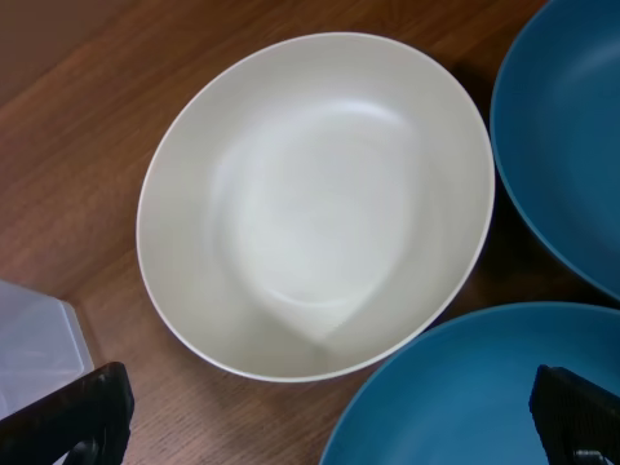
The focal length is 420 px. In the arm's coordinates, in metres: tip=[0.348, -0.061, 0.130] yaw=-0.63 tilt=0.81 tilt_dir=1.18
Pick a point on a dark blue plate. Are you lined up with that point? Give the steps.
Dark blue plate: at (437, 412)
Spot straight below the gripper: (399, 384)
Offset right in the picture ≈ 0.015 m
Offset up in the picture ≈ -0.012 m
Picture right, in the arm's axes = (cos(yaw), sin(yaw)) = (cos(-0.63), sin(-0.63)) = (0.808, -0.589)
Picture up, in the arm's axes = (-sin(yaw), cos(yaw)) = (0.589, 0.808)
Move = offset right × picture right + offset up × picture up = 0.015 × (0.808, -0.589) + (-0.012) × (0.589, 0.808) = (0.005, -0.019) m
Goal = tip + move = (0.348, -0.061) + (0.005, -0.019) = (0.353, -0.080) m
Distance to move = √(0.005² + (-0.019)²) = 0.01965 m
Lined up (within 0.02 m)? 0.01965 < 0.02, so yes
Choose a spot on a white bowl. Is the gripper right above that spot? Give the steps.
White bowl: at (318, 189)
Spot straight below the gripper: (399, 384)
Offset right in the picture ≈ -0.053 m
Offset up in the picture ≈ 0.121 m
Picture right, in the arm's axes = (cos(yaw), sin(yaw)) = (cos(-0.63), sin(-0.63)) = (0.808, -0.589)
Picture up, in the arm's axes = (-sin(yaw), cos(yaw)) = (0.589, 0.808)
Move = offset right × picture right + offset up × picture up = -0.053 × (0.808, -0.589) + 0.121 × (0.589, 0.808) = (0.028, 0.129) m
Goal = tip + move = (0.348, -0.061) + (0.028, 0.129) = (0.376, 0.068) m
Distance to move = √(0.028² + 0.129²) = 0.132 m
Lined up (within 0.02 m)? 0.132 ≥ 0.02, so no
